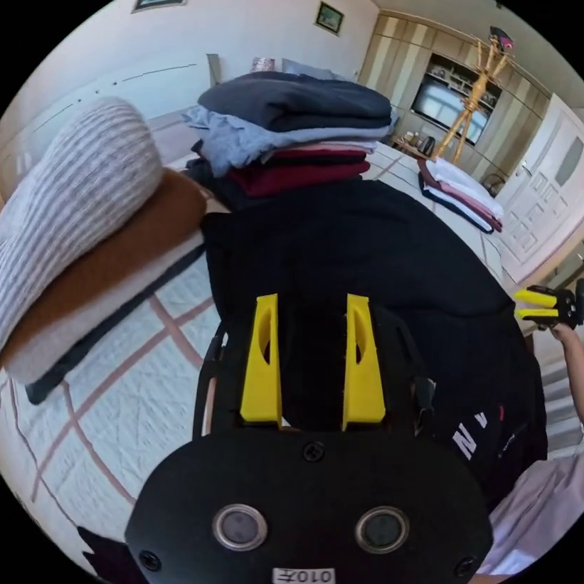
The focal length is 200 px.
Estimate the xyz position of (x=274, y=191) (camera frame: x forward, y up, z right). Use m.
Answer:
(0.298, 0.161, -0.029)

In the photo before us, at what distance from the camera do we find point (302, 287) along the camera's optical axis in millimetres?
241

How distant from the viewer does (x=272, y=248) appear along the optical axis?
10.26 inches

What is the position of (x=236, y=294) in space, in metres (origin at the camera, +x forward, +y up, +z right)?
(0.221, -0.003, -0.063)

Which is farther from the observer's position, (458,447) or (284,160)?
(284,160)

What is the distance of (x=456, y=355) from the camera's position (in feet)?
0.70

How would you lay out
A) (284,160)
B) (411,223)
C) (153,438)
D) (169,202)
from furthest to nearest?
(411,223)
(284,160)
(169,202)
(153,438)

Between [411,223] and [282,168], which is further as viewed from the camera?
[411,223]

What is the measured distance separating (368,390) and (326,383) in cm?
13.2

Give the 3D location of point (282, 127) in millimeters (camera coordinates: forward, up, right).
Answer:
(195, 198, -14)

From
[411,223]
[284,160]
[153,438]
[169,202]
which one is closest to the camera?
[153,438]

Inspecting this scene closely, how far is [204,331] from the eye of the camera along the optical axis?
20.8 cm

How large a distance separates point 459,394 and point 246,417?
0.925 feet

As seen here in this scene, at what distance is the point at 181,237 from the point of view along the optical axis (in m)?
0.21

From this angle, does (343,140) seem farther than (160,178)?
Yes

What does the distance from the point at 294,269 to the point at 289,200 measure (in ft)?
0.44

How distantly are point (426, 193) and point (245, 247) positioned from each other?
23.45 inches

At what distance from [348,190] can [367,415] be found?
0.40 meters

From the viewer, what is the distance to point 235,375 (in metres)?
0.07

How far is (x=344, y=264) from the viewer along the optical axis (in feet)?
0.88

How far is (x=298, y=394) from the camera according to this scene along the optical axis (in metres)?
0.18

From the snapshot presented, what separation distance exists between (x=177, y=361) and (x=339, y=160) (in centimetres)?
41.9

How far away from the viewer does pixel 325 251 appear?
276mm
